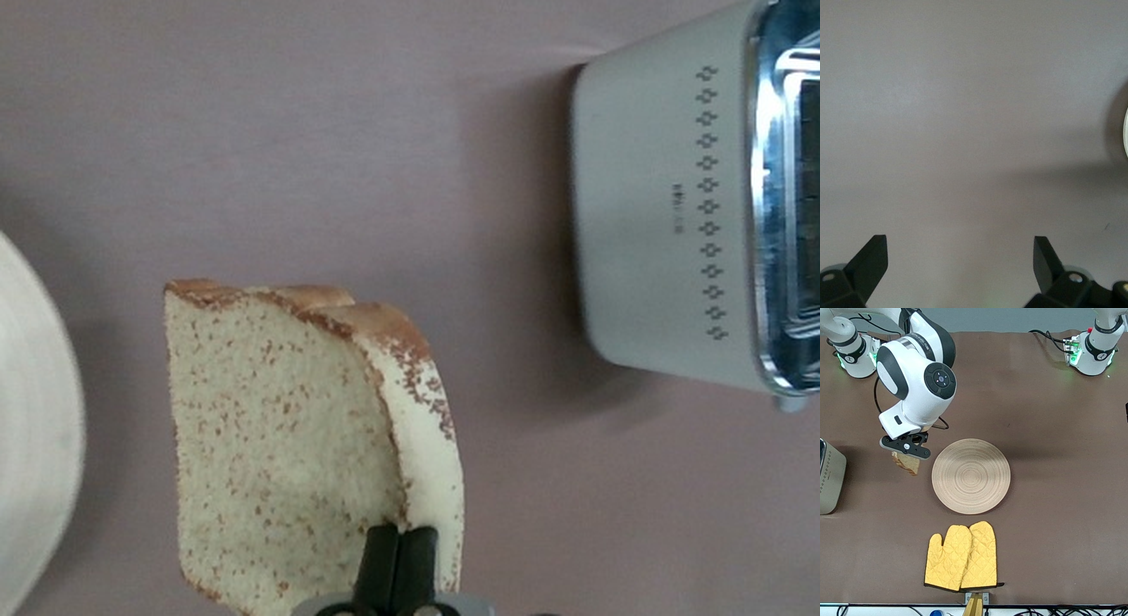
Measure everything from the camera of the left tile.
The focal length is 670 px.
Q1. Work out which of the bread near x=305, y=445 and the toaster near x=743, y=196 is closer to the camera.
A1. the bread

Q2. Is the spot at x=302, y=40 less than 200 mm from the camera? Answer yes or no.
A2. no

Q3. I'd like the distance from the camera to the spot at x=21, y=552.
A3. 346 mm

